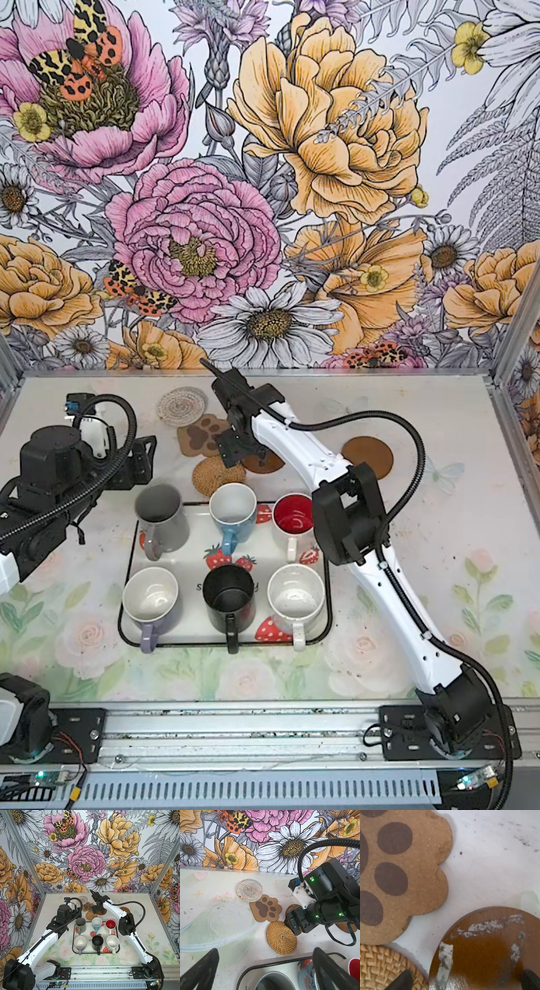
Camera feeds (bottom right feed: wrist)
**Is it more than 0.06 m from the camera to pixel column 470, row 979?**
Yes

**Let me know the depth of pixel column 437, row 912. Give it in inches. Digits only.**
3.9

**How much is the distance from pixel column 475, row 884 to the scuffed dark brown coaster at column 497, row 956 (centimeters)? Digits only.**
5.3

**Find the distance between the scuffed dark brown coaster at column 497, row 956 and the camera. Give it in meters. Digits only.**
0.087

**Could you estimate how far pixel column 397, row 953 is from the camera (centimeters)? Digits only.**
10.2

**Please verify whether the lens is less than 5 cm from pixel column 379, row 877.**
No

